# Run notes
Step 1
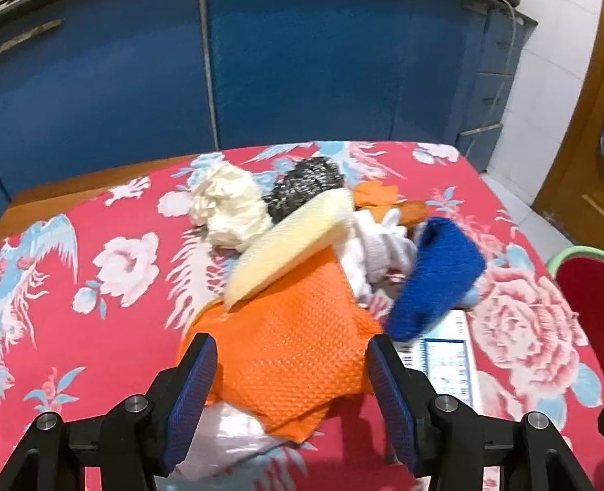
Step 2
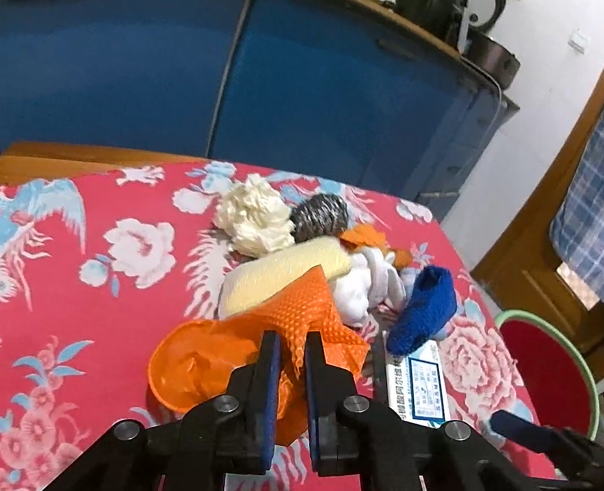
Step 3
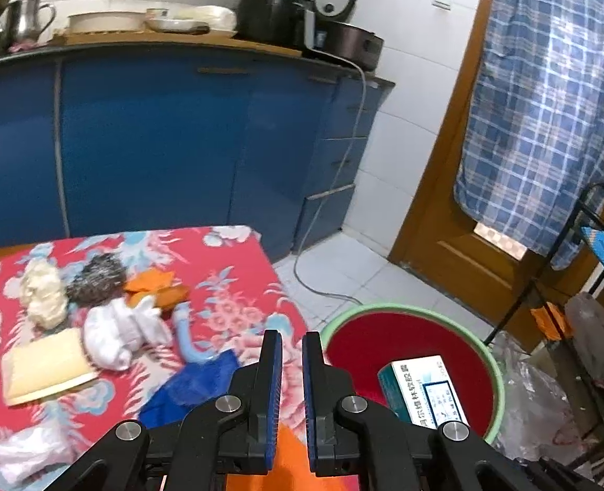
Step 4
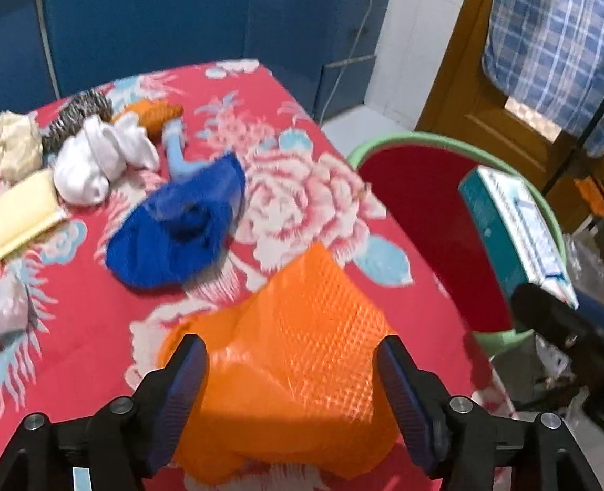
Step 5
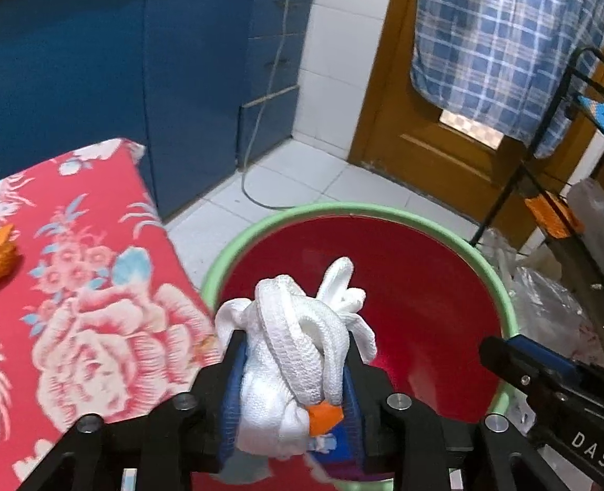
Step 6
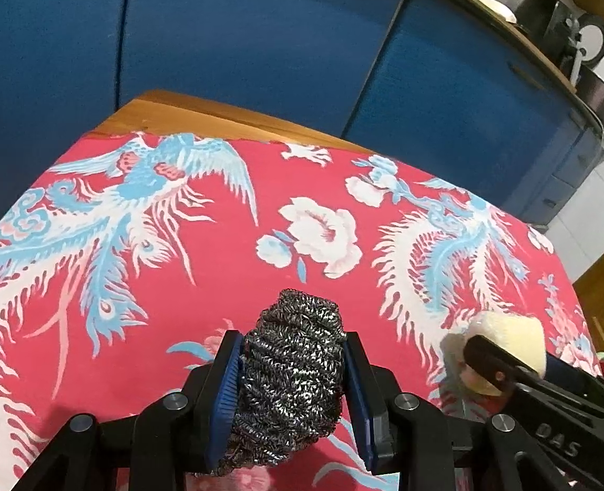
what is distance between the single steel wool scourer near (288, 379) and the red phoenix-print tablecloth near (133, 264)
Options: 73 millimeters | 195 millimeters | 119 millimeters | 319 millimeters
119 millimeters
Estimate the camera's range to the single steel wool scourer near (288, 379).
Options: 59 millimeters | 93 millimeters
93 millimeters
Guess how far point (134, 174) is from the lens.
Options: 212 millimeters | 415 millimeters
212 millimeters
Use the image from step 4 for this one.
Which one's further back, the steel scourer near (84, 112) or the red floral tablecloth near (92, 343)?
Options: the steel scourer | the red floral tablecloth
the steel scourer
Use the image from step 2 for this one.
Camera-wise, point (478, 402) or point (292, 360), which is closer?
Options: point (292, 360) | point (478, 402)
point (292, 360)
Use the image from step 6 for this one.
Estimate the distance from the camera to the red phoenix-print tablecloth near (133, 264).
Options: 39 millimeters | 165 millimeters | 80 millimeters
165 millimeters
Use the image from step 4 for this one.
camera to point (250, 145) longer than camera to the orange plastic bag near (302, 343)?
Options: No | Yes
Yes
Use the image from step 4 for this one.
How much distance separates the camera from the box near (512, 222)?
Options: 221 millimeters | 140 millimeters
140 millimeters
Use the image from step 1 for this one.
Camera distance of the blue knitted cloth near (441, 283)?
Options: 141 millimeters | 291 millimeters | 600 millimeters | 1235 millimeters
141 millimeters
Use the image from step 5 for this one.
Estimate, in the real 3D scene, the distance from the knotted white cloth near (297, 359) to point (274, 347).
9 millimeters
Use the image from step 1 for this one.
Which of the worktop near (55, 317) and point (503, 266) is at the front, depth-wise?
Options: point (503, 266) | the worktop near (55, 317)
the worktop near (55, 317)
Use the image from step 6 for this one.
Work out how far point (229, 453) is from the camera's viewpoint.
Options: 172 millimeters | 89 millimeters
89 millimeters
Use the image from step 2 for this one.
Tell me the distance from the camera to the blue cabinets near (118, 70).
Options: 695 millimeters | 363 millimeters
363 millimeters
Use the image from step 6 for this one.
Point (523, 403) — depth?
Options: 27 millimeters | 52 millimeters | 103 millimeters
103 millimeters
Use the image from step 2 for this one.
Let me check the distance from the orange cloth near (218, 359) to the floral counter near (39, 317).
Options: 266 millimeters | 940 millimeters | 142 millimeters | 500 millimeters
142 millimeters
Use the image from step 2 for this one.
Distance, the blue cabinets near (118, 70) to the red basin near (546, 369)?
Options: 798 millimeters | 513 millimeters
798 millimeters
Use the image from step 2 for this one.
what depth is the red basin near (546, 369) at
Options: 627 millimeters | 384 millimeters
384 millimeters
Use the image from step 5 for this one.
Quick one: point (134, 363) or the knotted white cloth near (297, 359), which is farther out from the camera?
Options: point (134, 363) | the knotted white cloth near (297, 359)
point (134, 363)
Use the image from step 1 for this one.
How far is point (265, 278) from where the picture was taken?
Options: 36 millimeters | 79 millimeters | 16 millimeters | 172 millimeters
172 millimeters
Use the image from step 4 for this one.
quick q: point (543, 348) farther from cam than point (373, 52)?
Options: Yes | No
No
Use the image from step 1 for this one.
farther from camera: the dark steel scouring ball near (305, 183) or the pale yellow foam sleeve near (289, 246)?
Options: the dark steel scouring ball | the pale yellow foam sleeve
the dark steel scouring ball
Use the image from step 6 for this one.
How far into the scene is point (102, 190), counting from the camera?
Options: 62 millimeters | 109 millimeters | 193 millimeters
193 millimeters
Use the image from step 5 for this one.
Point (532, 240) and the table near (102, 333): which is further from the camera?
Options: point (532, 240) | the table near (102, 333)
point (532, 240)
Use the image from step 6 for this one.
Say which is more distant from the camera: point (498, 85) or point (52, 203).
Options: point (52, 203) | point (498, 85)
point (498, 85)
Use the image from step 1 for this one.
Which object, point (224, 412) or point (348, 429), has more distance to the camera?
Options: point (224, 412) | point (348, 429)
point (348, 429)
